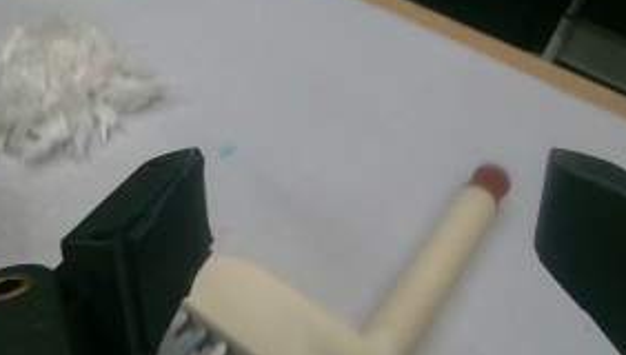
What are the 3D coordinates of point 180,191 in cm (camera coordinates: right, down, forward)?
(-2.3, 0.2, 8.6)

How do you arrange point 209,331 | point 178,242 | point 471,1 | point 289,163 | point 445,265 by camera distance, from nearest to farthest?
1. point 178,242
2. point 209,331
3. point 445,265
4. point 289,163
5. point 471,1

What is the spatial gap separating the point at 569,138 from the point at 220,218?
0.854ft

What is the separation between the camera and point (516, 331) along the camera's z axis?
0.704ft

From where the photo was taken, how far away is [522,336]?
0.700ft

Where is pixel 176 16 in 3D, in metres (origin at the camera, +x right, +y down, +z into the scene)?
(-0.109, -0.130, 0.389)

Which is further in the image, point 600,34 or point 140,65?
point 600,34

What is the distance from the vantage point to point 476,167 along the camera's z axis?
0.987 feet

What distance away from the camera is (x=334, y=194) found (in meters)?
0.263

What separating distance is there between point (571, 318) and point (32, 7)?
0.408m

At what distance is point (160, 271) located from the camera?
0.078m

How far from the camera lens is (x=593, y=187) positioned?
0.261ft

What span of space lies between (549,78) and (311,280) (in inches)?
14.02

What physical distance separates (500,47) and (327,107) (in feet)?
0.864

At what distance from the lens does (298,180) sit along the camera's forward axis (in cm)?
26.6

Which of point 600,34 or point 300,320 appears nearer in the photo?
point 300,320

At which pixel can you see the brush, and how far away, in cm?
(331, 349), 17.3 cm

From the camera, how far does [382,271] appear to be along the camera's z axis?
0.229m
